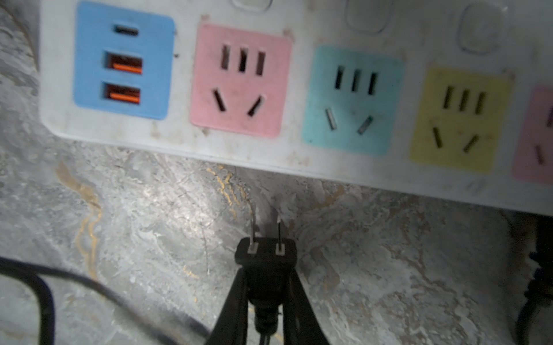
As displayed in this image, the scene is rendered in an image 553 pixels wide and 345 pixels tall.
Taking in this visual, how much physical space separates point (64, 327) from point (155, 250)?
0.227 feet

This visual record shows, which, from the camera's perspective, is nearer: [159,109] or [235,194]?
[159,109]

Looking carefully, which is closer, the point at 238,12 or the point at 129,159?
the point at 238,12

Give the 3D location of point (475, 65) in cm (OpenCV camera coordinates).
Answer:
(7.9, -3.7, 7.4)

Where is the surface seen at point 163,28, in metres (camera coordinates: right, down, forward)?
(-0.037, -0.047, 0.068)

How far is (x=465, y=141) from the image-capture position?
0.250 ft

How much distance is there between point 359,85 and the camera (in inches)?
2.85

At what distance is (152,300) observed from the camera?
4.35 inches

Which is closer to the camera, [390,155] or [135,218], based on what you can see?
[390,155]

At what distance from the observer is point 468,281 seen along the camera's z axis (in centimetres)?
11.5

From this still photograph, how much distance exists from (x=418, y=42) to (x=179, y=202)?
125mm

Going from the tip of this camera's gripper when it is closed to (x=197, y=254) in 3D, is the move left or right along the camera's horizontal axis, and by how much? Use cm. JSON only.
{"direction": "left", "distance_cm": 4.0}

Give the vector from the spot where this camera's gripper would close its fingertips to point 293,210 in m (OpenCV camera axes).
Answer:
(0.013, -0.029, 0.012)

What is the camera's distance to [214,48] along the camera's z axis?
0.07 meters

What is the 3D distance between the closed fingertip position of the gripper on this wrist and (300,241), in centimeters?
2.6

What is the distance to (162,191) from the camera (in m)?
0.10

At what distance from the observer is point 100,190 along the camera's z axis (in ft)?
0.34

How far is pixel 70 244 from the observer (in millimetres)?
106

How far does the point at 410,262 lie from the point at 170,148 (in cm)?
14.0

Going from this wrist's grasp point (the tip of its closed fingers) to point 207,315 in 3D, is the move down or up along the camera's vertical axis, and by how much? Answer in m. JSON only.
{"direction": "down", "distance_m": 0.029}

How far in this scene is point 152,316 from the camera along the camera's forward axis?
0.366 ft

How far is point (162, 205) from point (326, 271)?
9.9 cm

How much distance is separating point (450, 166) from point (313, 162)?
5.5cm

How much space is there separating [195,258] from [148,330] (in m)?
0.05

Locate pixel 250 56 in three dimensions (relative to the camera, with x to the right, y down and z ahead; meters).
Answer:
(-0.006, -0.038, 0.070)
